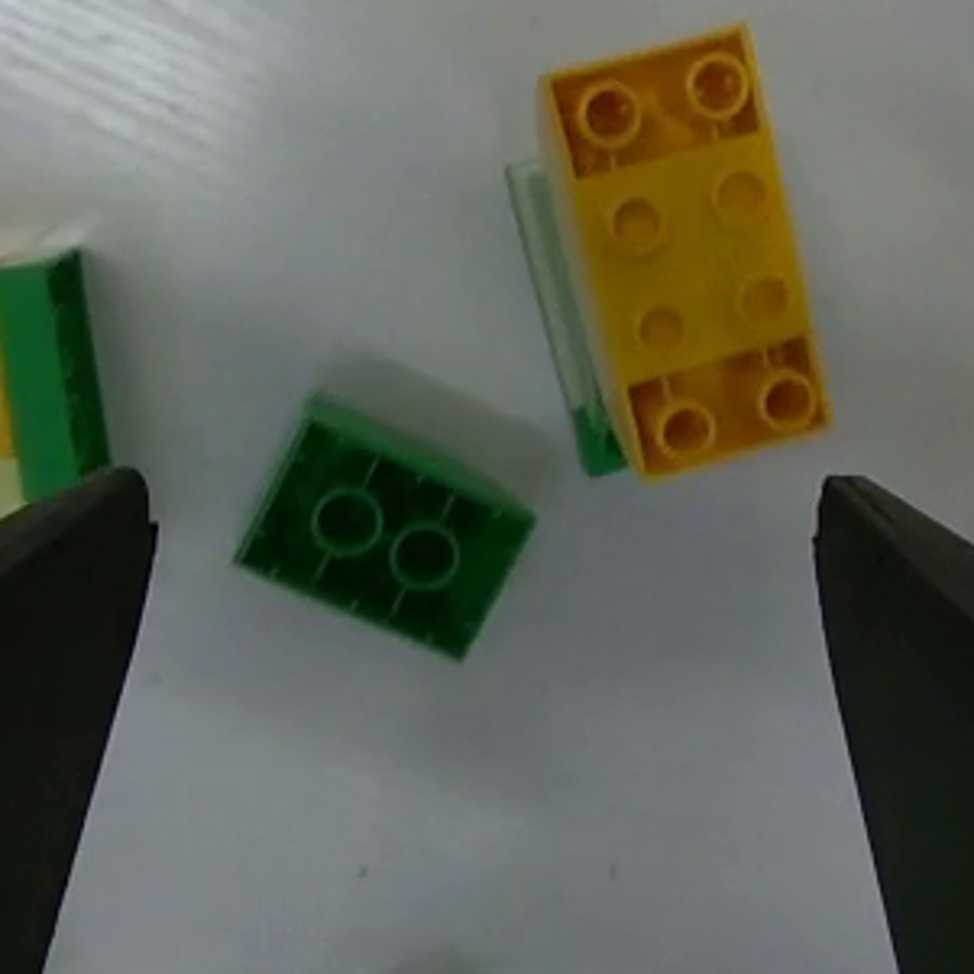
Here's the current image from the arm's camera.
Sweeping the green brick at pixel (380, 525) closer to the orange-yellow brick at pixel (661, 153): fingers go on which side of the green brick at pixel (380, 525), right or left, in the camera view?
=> left
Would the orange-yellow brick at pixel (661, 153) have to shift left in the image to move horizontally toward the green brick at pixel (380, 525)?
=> yes
